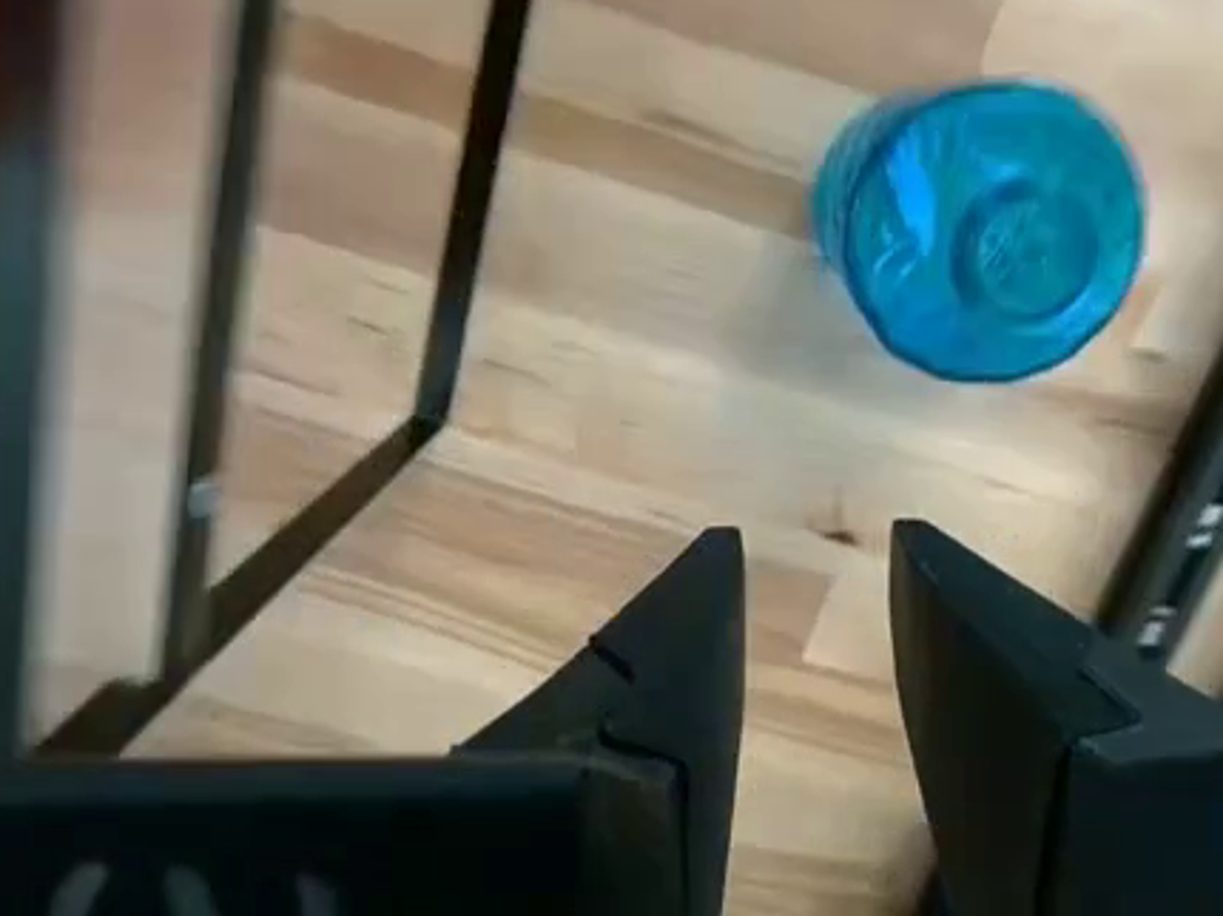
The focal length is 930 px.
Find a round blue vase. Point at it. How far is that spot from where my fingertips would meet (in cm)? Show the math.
Where the fingertips would meet: pixel (819, 563), depth ≈ 10.9 cm
Round blue vase: pixel (979, 206), depth ≈ 17.5 cm
Ahead = object depth - fingertip depth = 17.5 - 10.9 = 6.6 cm
Right of the fingertips ≈ 3.7 cm
Down from the fingertips ≈ -5.6 cm
Straight-line distance = √(ahead² + right² + down²) = √(6.6² + 3.7² + (-5.6)²) = 9.4 cm
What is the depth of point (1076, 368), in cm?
28.5
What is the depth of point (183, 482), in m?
0.142
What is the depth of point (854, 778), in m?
0.331
